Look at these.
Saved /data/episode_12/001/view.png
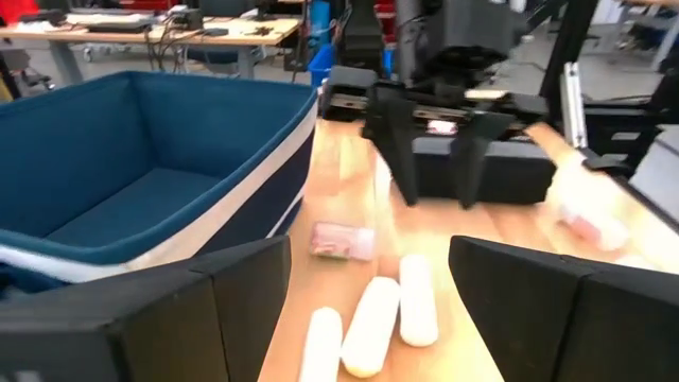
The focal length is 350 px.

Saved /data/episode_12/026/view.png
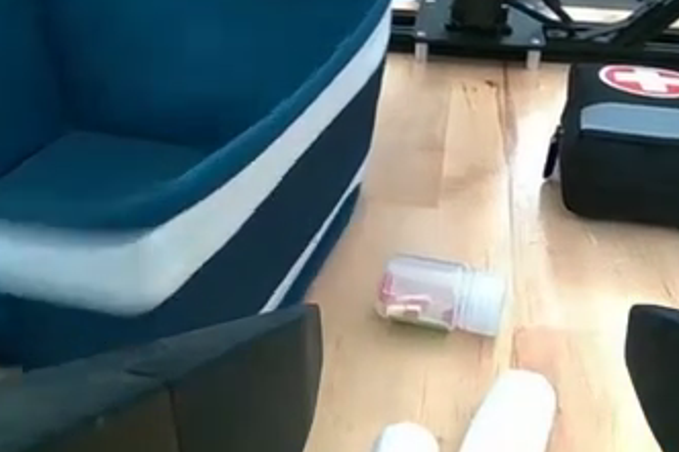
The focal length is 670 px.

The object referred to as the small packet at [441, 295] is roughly 6.1 cm long.
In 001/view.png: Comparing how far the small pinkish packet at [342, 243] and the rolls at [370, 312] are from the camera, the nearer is the rolls.
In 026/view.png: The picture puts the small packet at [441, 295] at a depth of 32.8 cm.
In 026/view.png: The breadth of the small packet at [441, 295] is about 3.4 cm.
